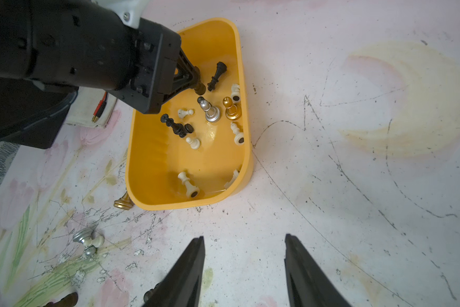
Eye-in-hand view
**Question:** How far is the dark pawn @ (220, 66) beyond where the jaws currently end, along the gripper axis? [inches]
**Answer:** approx. 9.9 inches

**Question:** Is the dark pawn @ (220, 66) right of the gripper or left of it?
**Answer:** left

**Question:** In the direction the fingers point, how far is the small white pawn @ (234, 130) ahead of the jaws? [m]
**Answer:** approx. 0.175 meters

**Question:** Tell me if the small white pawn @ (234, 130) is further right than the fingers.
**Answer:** no

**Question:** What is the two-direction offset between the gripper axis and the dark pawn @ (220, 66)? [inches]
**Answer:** left 1.4 inches, up 2.6 inches

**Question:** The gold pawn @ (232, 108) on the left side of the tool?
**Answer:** yes

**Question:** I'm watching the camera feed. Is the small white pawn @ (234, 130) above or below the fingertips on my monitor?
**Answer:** above

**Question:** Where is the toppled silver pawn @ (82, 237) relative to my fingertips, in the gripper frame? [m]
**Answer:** left 0.249 meters, down 0.154 meters, forward 0.121 meters

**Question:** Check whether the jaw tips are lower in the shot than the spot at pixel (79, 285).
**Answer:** no

